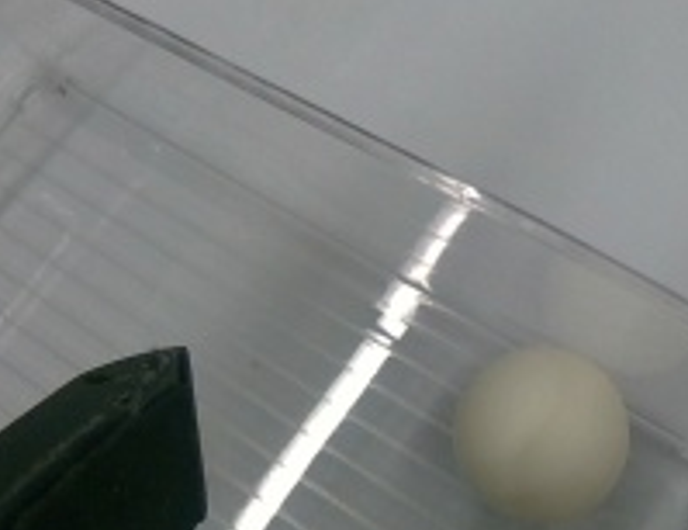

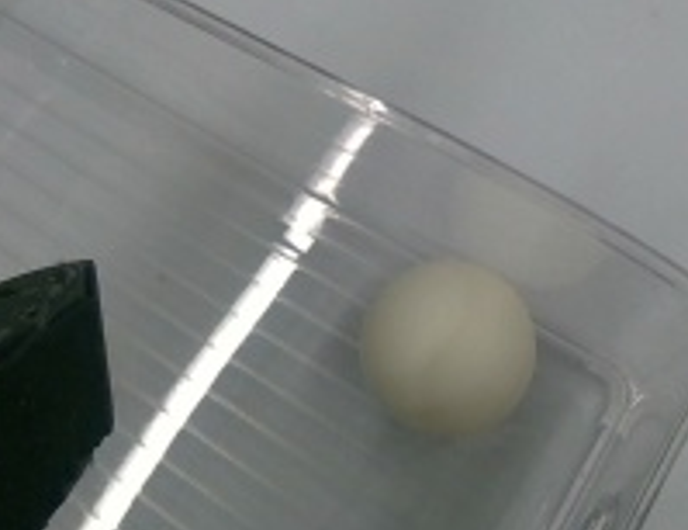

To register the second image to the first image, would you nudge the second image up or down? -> down
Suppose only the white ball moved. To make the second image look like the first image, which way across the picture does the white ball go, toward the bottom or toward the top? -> toward the bottom
